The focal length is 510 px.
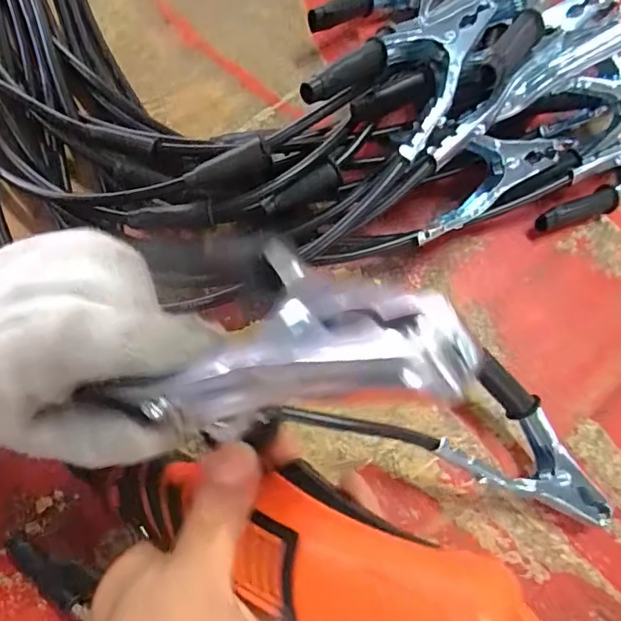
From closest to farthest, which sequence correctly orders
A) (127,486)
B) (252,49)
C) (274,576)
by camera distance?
(274,576)
(127,486)
(252,49)

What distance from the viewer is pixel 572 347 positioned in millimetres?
404

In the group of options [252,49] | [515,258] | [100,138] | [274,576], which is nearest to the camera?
[274,576]

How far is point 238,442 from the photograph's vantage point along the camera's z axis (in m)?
0.176

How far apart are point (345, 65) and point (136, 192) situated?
0.161 meters

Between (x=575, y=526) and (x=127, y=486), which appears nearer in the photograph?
(x=127, y=486)

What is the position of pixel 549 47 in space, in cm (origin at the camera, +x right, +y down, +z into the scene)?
(16.2, -18.0, 37.1)

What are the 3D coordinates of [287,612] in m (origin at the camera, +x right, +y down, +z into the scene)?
(-0.008, 0.099, 0.164)

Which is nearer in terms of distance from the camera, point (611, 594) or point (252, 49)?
point (611, 594)

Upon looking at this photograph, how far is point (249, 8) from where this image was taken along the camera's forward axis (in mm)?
478

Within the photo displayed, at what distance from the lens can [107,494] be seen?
0.223 meters

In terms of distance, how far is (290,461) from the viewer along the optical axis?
0.195 meters

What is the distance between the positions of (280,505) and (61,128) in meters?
0.344

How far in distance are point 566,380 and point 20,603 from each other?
1.355 ft

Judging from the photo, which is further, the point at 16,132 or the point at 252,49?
the point at 252,49

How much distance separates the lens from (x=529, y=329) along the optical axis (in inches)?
16.05

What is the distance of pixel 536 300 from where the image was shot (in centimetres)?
41.5

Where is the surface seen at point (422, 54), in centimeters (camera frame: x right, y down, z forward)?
(7.5, -17.5, 36.2)

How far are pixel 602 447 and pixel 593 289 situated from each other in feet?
0.402

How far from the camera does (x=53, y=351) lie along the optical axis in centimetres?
14.6

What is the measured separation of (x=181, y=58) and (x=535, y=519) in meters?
0.471

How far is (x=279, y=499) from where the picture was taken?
0.606 ft

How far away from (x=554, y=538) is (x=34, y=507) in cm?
35.8
